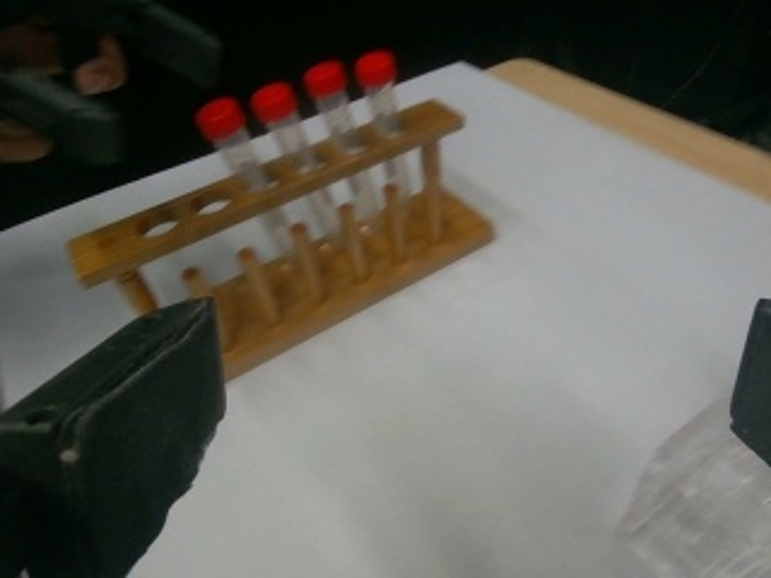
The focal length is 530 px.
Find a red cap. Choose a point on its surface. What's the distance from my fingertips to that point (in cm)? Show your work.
Where the fingertips would meet: pixel (464, 319), depth ≈ 11.2 cm
Red cap: pixel (220, 116), depth ≈ 26.1 cm
Ahead = object depth - fingertip depth = 26.1 - 11.2 = 14.9 cm
Right of the fingertips ≈ -11.0 cm
Down from the fingertips ≈ -9.2 cm
Total distance = √(ahead² + right² + down²) = √(14.9² + (-11.0)² + (-9.2)²) = 20.7 cm
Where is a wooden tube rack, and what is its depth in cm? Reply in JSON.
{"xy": [290, 295], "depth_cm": 33.3}
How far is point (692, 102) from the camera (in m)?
1.409
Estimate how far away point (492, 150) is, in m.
0.469
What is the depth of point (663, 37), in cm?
132.9
